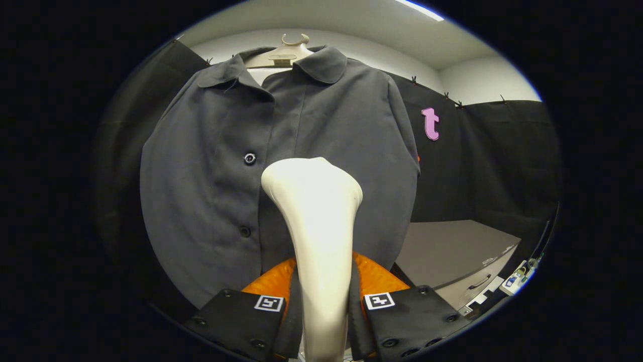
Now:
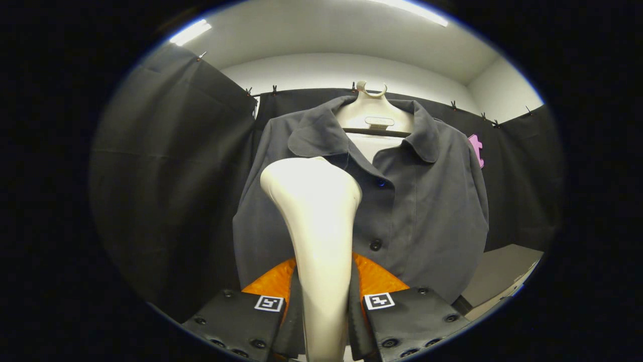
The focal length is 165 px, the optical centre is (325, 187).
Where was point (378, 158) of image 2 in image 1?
[267, 80]
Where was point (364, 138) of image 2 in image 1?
[263, 69]
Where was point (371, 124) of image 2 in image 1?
[275, 60]
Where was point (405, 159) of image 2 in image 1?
[296, 79]
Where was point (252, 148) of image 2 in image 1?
hidden
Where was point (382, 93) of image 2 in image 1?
[299, 42]
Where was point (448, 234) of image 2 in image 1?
[348, 156]
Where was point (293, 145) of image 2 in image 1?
[202, 81]
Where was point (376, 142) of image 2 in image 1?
[272, 70]
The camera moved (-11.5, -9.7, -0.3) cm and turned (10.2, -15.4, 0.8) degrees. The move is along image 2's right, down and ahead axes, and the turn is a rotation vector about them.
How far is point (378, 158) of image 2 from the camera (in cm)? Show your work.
Same point in image 1: (267, 80)
Lens distortion: too large to triangulate
Estimated depth ~ 24.1 cm
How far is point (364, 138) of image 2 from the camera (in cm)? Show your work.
Same point in image 1: (263, 69)
Lens distortion: too large to triangulate
Estimated depth ~ 26.0 cm
